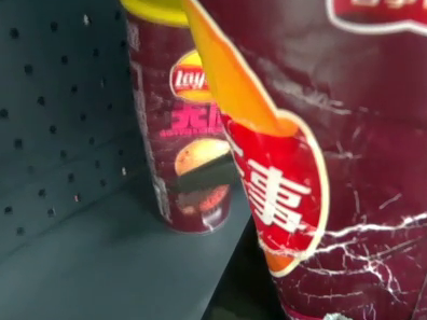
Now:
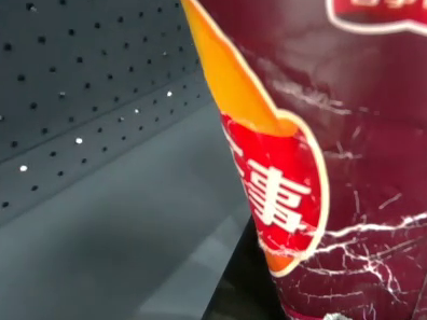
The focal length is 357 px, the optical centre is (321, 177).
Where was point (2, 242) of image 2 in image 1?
[45, 253]
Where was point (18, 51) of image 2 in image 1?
[71, 65]
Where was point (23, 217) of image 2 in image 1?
[64, 227]
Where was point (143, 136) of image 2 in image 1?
hidden
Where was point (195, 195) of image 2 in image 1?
[231, 211]
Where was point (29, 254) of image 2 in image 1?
[70, 267]
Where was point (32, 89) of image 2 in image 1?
[81, 103]
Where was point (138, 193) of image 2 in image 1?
hidden
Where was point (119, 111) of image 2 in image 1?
hidden
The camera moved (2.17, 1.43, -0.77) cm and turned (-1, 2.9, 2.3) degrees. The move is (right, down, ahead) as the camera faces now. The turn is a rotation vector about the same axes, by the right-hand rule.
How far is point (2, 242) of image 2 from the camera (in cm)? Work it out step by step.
In image 1: (45, 253)
Lens distortion: too large to triangulate
Estimated depth ~ 29.0 cm
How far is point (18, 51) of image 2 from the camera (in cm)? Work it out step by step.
In image 1: (71, 65)
Lens distortion: too large to triangulate
Estimated depth ~ 28.0 cm
